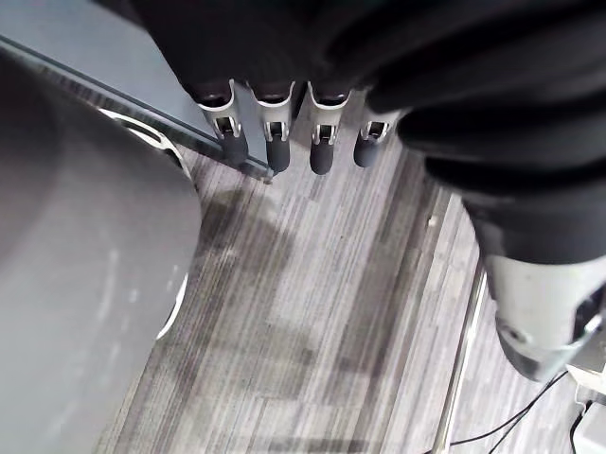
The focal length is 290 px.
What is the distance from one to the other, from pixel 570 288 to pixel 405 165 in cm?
72.4

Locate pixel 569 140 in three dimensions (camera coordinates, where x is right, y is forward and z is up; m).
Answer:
(0.050, 0.056, 0.018)

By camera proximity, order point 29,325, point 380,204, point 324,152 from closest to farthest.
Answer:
point 29,325 → point 324,152 → point 380,204

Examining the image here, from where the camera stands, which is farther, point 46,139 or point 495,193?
point 46,139

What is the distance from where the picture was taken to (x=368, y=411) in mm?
740

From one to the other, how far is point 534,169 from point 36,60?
1.758 feet

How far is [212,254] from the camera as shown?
0.574 m

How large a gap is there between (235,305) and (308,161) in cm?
34.8

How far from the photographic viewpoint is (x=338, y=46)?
6.5cm

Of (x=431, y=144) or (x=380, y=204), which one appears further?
(x=380, y=204)

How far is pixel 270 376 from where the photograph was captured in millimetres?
629

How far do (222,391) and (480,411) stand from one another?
0.838 metres

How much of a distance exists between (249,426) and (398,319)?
0.437 meters

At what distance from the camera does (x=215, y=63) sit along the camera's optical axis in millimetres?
78

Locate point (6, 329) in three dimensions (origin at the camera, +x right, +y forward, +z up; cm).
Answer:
(-8.8, 8.2, -2.7)

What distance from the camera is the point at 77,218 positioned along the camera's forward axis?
10.1cm

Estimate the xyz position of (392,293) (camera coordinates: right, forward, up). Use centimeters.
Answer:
(21.5, 76.1, -15.4)

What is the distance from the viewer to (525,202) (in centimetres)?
6.8

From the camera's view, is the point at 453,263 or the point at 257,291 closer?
the point at 257,291

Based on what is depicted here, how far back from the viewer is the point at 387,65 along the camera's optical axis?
6.4 centimetres

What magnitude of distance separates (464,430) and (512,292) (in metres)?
1.076

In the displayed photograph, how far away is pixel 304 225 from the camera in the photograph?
0.648 meters

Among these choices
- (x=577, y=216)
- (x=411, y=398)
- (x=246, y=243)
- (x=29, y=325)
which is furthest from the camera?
(x=411, y=398)
